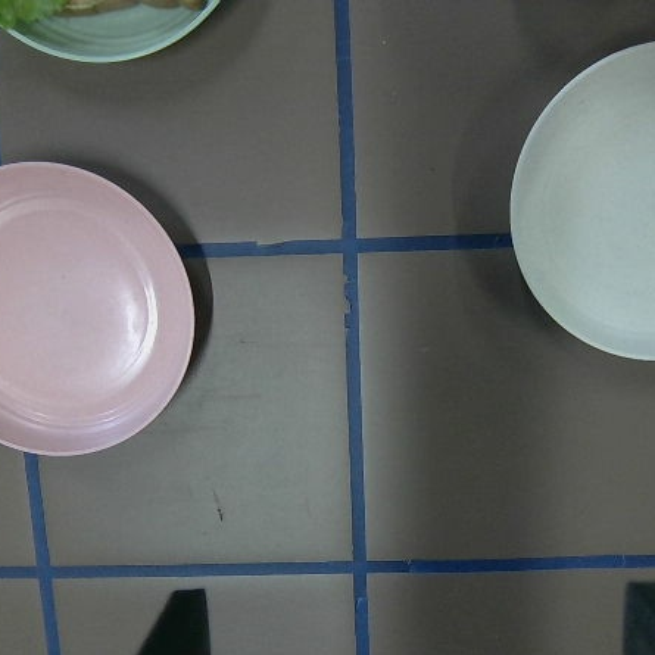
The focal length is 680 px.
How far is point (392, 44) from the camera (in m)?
0.452
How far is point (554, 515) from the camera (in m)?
0.506
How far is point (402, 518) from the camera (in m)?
0.511
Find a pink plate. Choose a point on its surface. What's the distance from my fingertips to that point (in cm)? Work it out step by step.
Where the fingertips would meet: at (411, 600), depth ≈ 16.0 cm
Pink plate: at (49, 309), depth ≈ 49.2 cm
Forward = object depth - fingertip depth = 49.2 - 16.0 = 33.2 cm
Right of the fingertips ≈ -23.7 cm
Down from the fingertips ≈ -8.9 cm
Total distance = sqrt(forward^2 + right^2 + down^2) = sqrt(33.2^2 + (-23.7)^2 + (-8.9)^2) = 41.8 cm
